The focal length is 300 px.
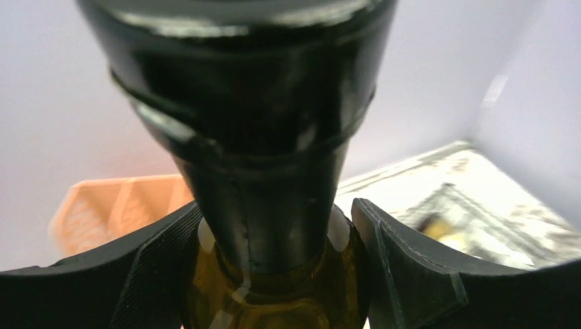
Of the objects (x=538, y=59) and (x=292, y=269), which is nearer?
(x=292, y=269)

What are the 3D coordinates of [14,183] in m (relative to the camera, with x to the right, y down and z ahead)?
(-0.439, 0.024, 0.462)

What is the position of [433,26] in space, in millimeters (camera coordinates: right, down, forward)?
(259, -262, 544)

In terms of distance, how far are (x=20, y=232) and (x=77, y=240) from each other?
0.772 feet

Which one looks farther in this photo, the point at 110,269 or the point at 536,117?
the point at 536,117

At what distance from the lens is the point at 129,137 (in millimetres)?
478

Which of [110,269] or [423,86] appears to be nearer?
[110,269]

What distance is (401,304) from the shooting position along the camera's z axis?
84 millimetres

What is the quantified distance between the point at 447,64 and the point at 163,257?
0.688 meters

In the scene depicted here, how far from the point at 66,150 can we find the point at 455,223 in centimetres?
76.7

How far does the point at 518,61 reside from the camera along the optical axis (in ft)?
2.296

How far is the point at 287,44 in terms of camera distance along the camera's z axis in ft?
0.139

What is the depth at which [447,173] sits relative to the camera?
2.643 ft

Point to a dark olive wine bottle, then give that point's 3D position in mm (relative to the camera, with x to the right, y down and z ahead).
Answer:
(274, 295), at (-6, 38, 88)

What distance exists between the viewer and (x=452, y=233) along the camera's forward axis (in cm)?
63.6

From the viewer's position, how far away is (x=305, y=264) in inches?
3.41

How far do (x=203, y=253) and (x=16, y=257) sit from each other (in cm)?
68.8

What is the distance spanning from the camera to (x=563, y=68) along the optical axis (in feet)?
2.184
